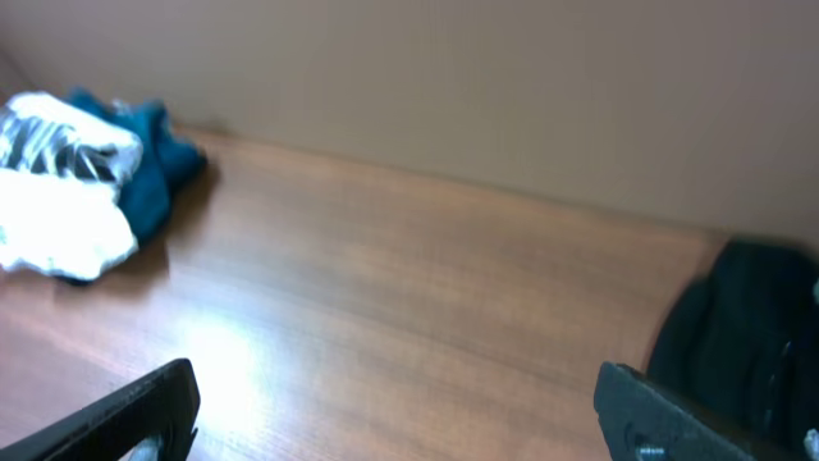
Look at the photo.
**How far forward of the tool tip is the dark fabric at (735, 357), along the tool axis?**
Roughly 9.1 in.

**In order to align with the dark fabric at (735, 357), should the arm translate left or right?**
Should be right.

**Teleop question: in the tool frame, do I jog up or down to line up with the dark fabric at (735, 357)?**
It's down in the gripper's frame.

